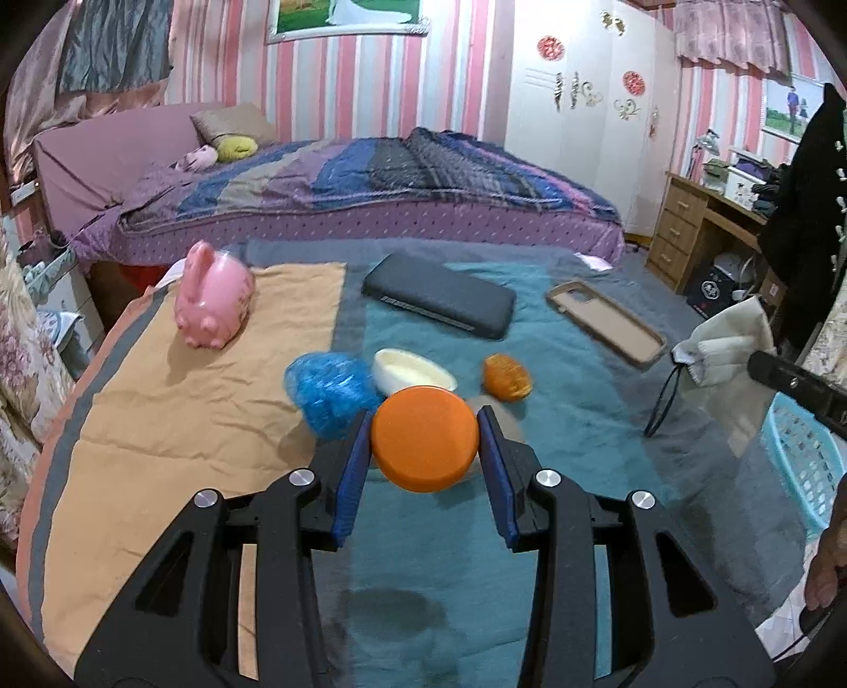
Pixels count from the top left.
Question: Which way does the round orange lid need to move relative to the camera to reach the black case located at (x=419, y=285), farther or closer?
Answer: farther

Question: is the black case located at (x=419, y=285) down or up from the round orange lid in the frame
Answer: up

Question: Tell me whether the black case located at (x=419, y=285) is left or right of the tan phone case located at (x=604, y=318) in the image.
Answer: left

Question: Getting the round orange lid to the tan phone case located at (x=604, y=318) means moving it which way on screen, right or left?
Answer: right

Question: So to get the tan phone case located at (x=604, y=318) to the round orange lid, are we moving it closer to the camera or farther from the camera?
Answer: closer

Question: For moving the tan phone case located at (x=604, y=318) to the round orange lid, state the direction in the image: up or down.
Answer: down

